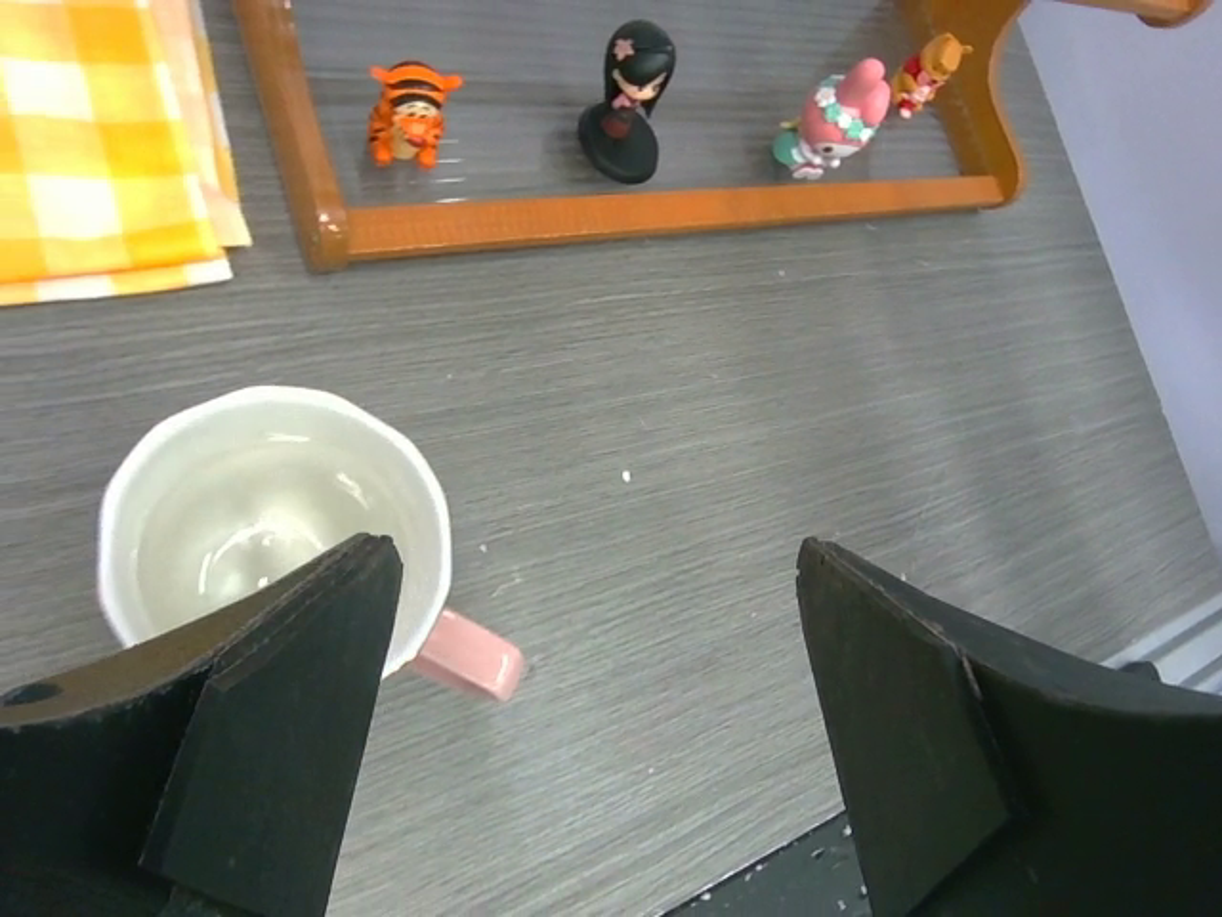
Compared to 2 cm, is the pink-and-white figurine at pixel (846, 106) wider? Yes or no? Yes.
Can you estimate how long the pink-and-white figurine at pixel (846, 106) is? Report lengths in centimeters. Roughly 6.9 cm.
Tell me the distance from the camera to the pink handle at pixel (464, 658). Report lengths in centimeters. Roughly 21.0 cm.
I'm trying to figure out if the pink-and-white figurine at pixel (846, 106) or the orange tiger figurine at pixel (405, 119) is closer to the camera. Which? The orange tiger figurine.
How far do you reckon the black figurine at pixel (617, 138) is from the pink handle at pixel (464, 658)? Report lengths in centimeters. Roughly 28.0 cm.
